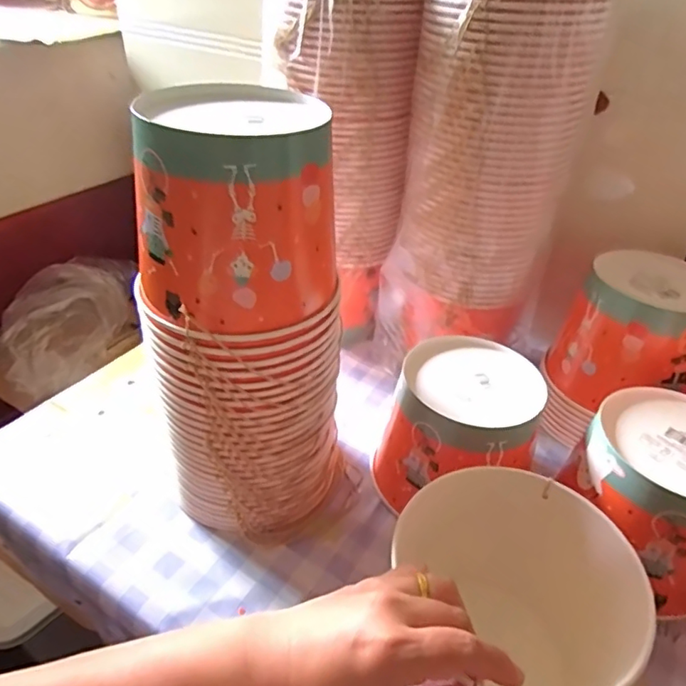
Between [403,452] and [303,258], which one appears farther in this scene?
[403,452]

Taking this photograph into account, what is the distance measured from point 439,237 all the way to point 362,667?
429mm

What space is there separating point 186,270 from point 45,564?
1.093ft

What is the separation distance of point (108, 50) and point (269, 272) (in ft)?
3.076

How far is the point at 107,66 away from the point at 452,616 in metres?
1.144

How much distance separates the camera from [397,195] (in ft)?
2.133

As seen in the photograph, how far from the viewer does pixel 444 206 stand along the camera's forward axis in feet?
1.865

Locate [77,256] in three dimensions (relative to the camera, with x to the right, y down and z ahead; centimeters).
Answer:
(-54.0, -17.6, 111.7)

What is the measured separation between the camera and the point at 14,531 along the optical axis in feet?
1.718

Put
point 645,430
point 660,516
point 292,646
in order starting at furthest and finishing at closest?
point 645,430 > point 660,516 > point 292,646

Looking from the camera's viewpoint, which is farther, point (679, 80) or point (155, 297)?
point (679, 80)

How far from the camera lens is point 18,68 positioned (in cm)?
93.6

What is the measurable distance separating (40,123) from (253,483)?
914 millimetres

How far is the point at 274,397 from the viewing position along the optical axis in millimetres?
427

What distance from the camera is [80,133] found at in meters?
1.112

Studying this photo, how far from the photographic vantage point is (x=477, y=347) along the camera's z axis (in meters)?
0.556

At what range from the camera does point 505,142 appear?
0.504 m

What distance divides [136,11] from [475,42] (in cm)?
90.5

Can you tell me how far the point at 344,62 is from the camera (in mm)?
538

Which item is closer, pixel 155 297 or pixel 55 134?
pixel 155 297

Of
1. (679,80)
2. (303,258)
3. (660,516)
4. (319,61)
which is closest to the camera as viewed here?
(303,258)

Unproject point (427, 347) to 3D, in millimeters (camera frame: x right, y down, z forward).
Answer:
(84, 5, 549)

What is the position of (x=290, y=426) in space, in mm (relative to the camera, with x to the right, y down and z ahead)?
(-44, 70, 457)
